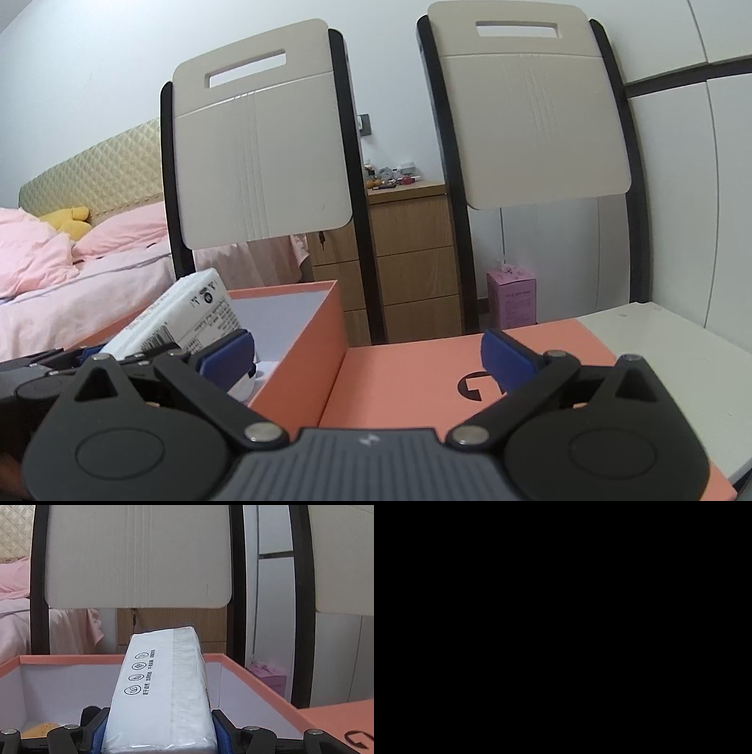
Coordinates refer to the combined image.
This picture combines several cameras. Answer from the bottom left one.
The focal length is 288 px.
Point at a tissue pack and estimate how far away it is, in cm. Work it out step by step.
Pixel: (161, 696)
Edge pixels: (109, 712), (210, 708)
Size in the image = √((210 - 109)² + (712 - 708)²) = 101 px
Physical size ≈ 4.7 cm
Depth = focal length · physical size / size in the image = 288 · 4.7 / 101 = 13.4 cm
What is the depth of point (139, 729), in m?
0.118
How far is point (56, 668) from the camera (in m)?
0.390
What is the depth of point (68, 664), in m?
0.390
